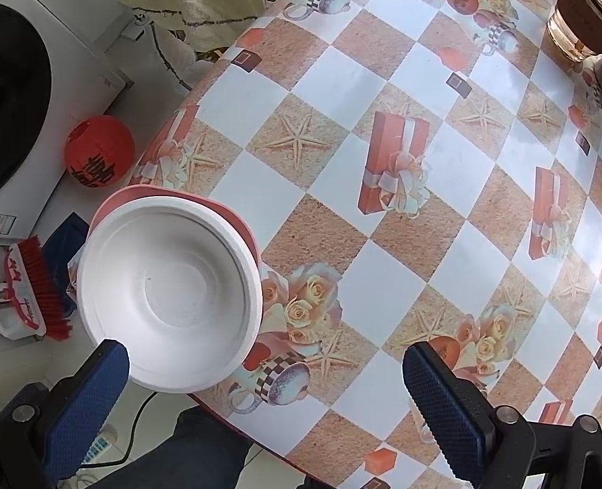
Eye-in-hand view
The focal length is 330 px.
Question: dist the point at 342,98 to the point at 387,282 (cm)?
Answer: I'd say 16 centimeters.

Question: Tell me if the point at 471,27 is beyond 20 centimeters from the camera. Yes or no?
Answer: yes

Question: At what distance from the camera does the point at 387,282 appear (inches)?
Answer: Roughly 10 inches from the viewpoint.

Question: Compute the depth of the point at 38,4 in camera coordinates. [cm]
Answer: 37 centimeters.

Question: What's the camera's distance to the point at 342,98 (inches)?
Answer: Approximately 11 inches.

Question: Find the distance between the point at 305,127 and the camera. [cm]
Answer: Somewhere near 27 centimeters.

